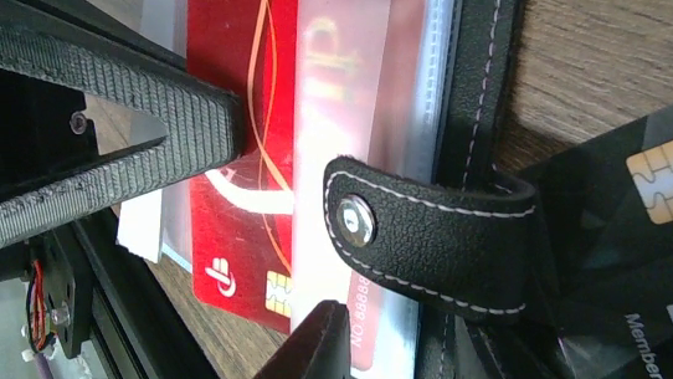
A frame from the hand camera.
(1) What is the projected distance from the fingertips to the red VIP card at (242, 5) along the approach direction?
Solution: 4 cm
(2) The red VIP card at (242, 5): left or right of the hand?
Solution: left
